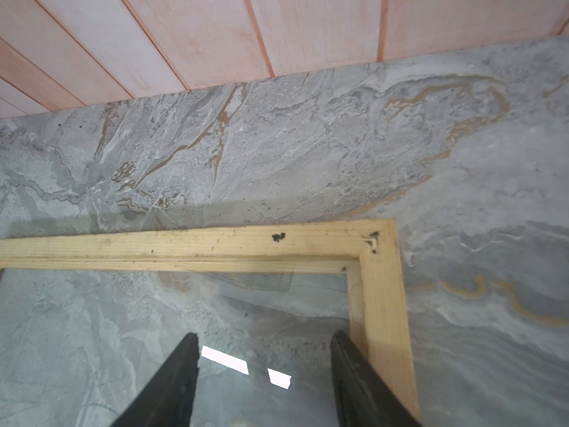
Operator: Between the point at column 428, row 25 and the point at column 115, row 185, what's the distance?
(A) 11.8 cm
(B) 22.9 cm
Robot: B
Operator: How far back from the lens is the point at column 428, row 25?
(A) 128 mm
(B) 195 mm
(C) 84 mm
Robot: A
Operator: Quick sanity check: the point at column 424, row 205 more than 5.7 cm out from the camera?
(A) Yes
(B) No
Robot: A
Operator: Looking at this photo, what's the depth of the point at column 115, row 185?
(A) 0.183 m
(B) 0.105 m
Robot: A
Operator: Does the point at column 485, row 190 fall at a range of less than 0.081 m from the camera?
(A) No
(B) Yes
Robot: A
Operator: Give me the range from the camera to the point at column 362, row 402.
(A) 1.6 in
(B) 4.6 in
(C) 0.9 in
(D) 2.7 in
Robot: D
